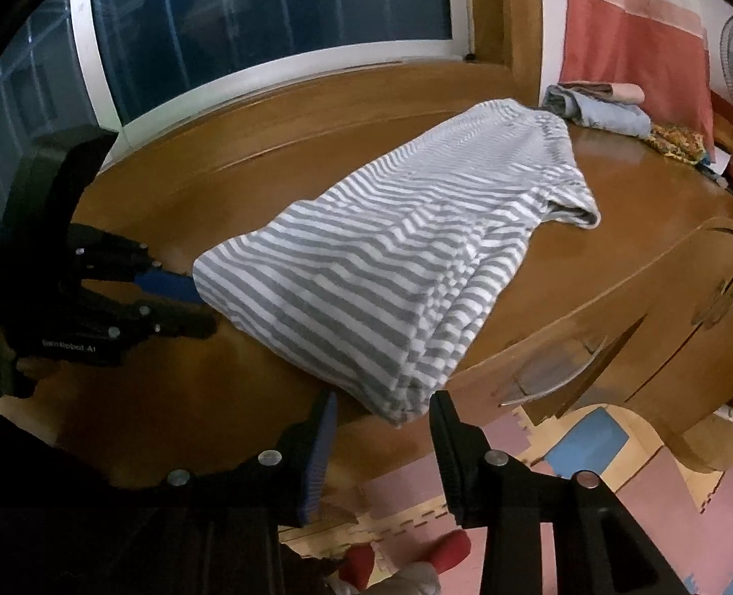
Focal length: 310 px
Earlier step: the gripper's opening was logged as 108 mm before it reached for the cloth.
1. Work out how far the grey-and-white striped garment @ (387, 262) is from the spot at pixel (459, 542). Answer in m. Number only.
0.754
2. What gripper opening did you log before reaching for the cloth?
108 mm
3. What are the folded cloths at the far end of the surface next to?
A red and pale curtain
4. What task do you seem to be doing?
Folding a garment
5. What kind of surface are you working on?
You are working on a brown, polished wooden surface beside a window.
